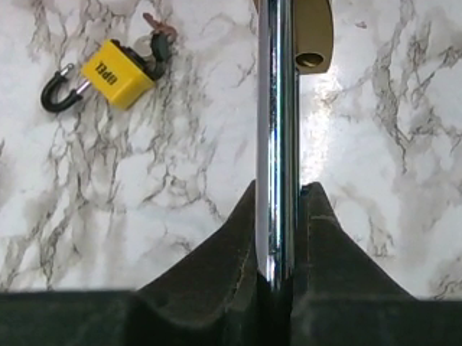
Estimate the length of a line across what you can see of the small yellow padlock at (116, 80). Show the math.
Physical span ≈ 4.9 cm
Edges: (97, 50), (131, 104)
Apparent span = √((131 - 97)² + (104 - 50)²) = 64 px
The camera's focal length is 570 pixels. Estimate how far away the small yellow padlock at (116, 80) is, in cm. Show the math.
Distance from the camera = focal length · physical span / apparent span = 570 · 4.9 / 64 = 43.6 cm
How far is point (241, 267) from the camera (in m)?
0.090
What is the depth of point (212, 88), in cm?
44.6
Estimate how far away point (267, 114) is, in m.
0.099
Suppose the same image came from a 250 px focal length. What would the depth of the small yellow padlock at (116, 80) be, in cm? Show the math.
Distance from the camera = focal length · physical span / apparent span = 250 · 4.9 / 64 = 19.1 cm
